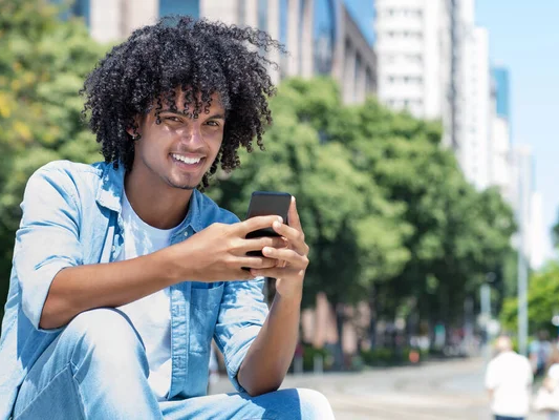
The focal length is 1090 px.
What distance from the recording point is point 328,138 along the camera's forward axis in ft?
136

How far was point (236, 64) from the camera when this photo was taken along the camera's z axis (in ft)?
9.96

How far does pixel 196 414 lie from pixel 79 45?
28.1 m

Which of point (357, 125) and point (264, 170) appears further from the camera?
point (357, 125)

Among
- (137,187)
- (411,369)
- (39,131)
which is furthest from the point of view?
(411,369)

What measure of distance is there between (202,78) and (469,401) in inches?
1099

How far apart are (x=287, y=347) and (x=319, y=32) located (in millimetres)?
57966

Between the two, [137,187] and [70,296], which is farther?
[137,187]

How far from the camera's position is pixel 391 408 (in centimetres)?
2589

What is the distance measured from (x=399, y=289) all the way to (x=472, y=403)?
2216cm

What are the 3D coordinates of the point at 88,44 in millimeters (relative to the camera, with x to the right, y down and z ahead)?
(-5250, -4544, 29976)

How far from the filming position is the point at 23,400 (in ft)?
8.53

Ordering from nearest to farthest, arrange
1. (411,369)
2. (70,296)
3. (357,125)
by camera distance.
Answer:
(70,296) < (357,125) < (411,369)

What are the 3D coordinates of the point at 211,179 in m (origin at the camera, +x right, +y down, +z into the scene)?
(-0.22, -0.10, 3.45)

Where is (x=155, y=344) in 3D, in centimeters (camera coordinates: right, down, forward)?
(-33, 36, 288)

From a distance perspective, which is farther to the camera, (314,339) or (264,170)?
(314,339)

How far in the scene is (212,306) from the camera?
119 inches

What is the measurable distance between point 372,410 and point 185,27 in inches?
875

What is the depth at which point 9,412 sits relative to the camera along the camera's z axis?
2628 mm

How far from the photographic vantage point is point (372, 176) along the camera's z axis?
45.7m

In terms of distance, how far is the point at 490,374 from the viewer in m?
14.0

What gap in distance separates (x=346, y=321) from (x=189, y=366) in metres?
45.6

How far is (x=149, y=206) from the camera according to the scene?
2.99 meters
